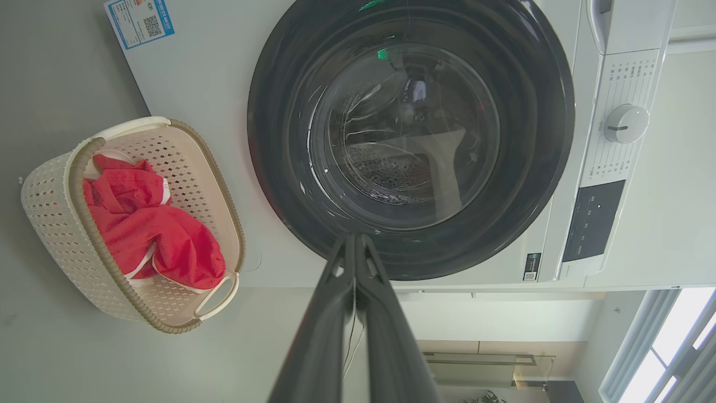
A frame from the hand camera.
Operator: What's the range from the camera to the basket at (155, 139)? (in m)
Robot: 0.38
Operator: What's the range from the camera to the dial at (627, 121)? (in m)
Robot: 0.34
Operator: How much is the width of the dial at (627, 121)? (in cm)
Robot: 5
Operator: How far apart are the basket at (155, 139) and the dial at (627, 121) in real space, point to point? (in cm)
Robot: 64
